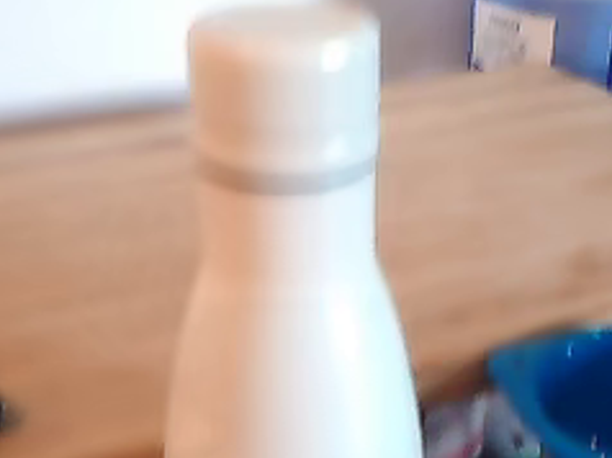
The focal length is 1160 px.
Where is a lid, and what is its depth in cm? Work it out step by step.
Position in the image: (284, 75)
Edges: (194, 104), (376, 92)
Apparent size = √((376 - 194)² + (104 - 92)²) = 182 px
Real size ≈ 4.0 cm
Depth = focal length · real size / apparent size = 1160 · 4.0 / 182 = 25.5 cm
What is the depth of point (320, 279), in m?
0.273
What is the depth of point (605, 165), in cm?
55.6
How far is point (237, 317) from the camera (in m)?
0.274
